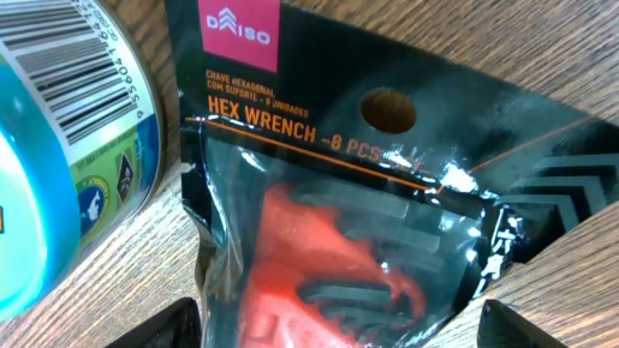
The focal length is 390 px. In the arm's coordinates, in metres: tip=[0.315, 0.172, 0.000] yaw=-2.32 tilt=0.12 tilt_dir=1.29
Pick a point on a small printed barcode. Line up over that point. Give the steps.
Small printed barcode: at (31, 15)
Where the gripper would land: (337, 317)
Gap right in the picture ≈ -0.048 m
Gap up in the picture ≈ 0.069 m
Picture right, in the arm's axes = (cos(yaw), sin(yaw)) = (cos(-2.32), sin(-2.32)) = (-0.681, -0.732)
Picture up, in the arm's axes = (-sin(yaw), cos(yaw)) = (0.732, -0.681)
Move = gap right × picture right + gap up × picture up = -0.048 × (-0.681, -0.732) + 0.069 × (0.732, -0.681) = (0.083, -0.012) m
Goal = tip + move = (0.315, 0.172) + (0.083, -0.012) = (0.398, 0.160) m
Distance to move = √(0.083² + (-0.012)²) = 0.084 m
Lined up before moving (within 0.02 m)? 0.084 ≥ 0.02, so no
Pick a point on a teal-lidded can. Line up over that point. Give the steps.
Teal-lidded can: at (60, 135)
Where the gripper would land: (337, 317)
Gap right in the picture ≈ -0.043 m
Gap up in the picture ≈ 0.052 m
Picture right, in the arm's axes = (cos(yaw), sin(yaw)) = (cos(-2.32), sin(-2.32)) = (-0.681, -0.732)
Picture up, in the arm's axes = (-sin(yaw), cos(yaw)) = (0.732, -0.681)
Move = gap right × picture right + gap up × picture up = -0.043 × (-0.681, -0.732) + 0.052 × (0.732, -0.681) = (0.067, -0.004) m
Goal = tip + move = (0.315, 0.172) + (0.067, -0.004) = (0.382, 0.168) m
Distance to move = √(0.067² + (-0.004)²) = 0.067 m
Lined up before moving (within 0.02 m)? 0.067 ≥ 0.02, so no
